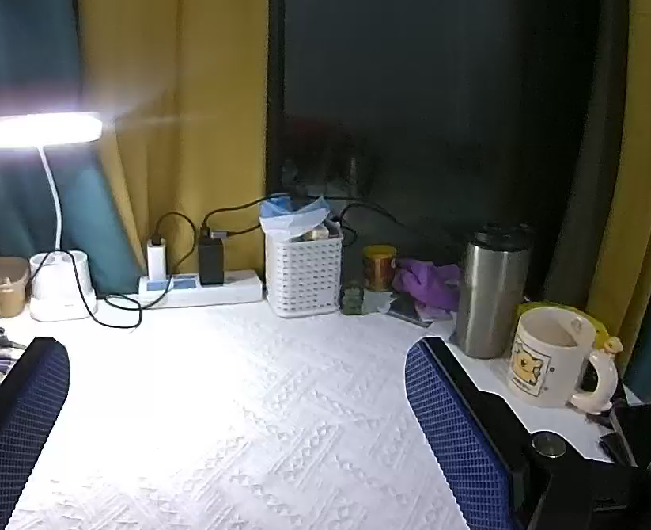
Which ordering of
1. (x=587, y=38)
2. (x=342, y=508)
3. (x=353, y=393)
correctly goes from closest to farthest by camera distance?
(x=342, y=508) → (x=353, y=393) → (x=587, y=38)

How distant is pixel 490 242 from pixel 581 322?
15.5 centimetres

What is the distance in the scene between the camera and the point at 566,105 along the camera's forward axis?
0.78m

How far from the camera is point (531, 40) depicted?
0.74 m

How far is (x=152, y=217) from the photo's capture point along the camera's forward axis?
71.0 centimetres

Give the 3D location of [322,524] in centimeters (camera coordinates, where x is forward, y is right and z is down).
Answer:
(37.9, 0.6, 22.2)

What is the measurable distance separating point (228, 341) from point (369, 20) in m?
0.52

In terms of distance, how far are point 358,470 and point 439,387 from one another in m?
0.38

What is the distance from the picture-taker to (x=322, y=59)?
0.69 meters

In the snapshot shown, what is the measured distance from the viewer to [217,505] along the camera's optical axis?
0.39 m

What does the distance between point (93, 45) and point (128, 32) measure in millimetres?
53

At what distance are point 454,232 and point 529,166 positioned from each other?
187 mm

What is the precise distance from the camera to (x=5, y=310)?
1.969 feet

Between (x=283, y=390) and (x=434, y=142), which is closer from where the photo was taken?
(x=283, y=390)

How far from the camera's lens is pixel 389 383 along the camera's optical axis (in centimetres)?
56.9

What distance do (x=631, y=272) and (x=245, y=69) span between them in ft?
2.31

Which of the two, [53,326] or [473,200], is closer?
[53,326]

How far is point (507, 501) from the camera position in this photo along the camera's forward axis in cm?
7.1

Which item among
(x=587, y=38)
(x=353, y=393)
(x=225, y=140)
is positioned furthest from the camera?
(x=587, y=38)

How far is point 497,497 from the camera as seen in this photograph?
0.07m

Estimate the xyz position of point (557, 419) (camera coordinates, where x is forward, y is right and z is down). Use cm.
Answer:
(48.3, 26.3, 17.4)

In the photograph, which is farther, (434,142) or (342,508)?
(434,142)

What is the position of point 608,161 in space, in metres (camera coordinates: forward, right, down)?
(0.752, 0.513, -0.164)
